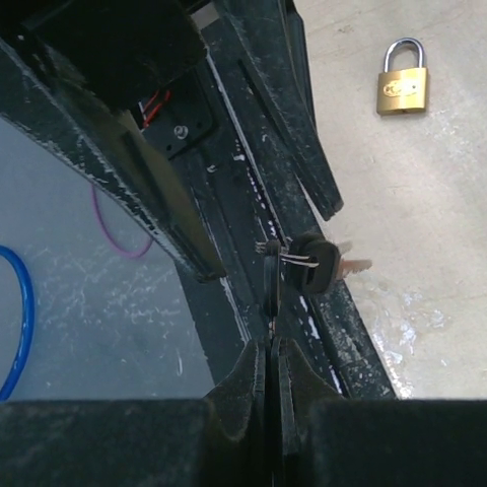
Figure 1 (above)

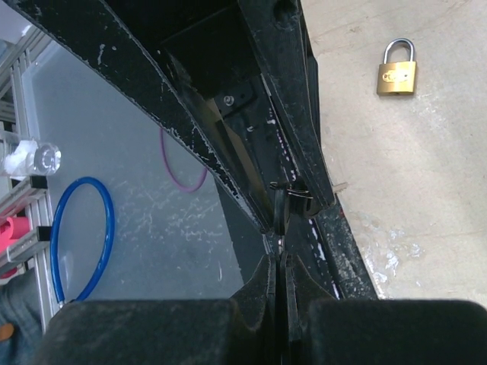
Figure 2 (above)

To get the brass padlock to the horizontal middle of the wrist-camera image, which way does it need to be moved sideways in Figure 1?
Left.

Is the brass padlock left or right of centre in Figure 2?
Right.

